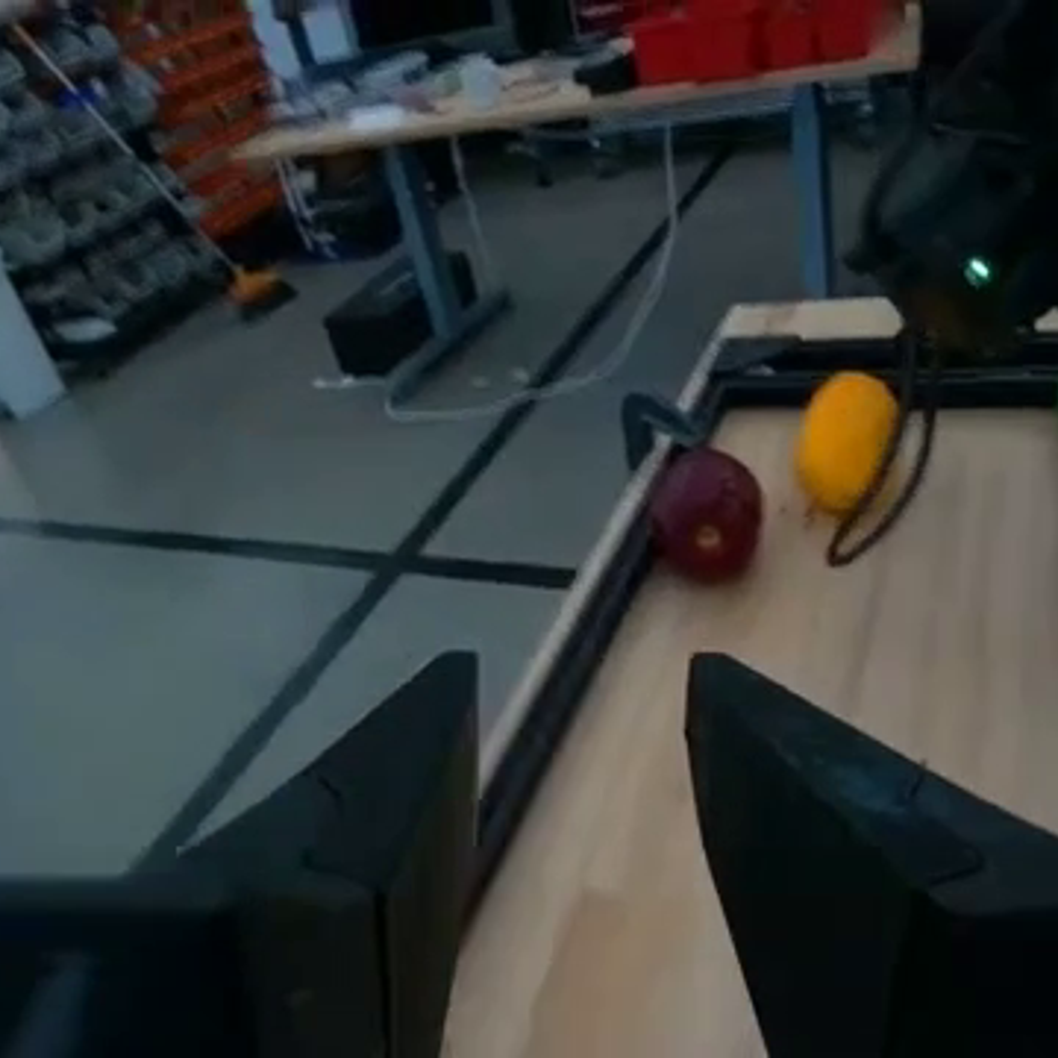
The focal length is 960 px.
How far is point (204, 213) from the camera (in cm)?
423.0
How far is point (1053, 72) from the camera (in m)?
0.37
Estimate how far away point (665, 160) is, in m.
4.35
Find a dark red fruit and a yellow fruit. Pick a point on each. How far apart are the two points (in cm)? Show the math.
Dark red fruit: pixel (709, 521), depth ≈ 52.8 cm
Yellow fruit: pixel (850, 442), depth ≈ 56.5 cm
Difference across the image ≈ 10.4 cm
Depth difference = 56.5 - 52.8 = 3.7 cm
Total distance = sqrt(difference across the image^2 + depth difference^2) = sqrt(10.4^2 + 3.7^2) = 11.0 cm
